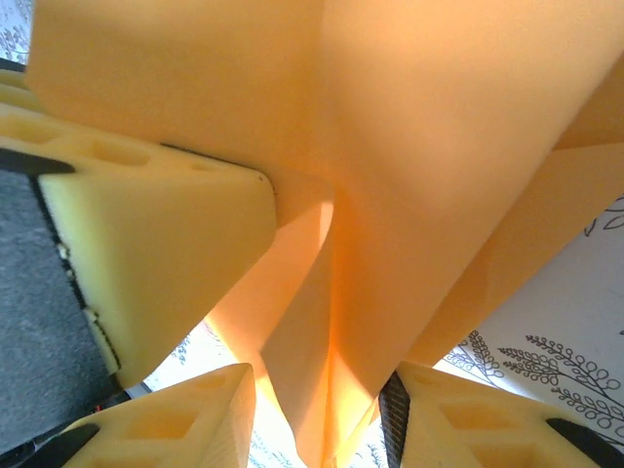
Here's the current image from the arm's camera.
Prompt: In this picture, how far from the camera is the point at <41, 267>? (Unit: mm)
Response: 45 mm

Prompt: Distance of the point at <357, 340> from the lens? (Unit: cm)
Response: 9.5 cm

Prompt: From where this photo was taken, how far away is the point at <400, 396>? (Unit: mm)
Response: 76 mm

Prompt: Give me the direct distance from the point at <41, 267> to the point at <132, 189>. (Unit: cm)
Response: 1.4 cm

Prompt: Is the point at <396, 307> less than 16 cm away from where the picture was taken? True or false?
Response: true

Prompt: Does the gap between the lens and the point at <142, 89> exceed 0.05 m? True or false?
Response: true

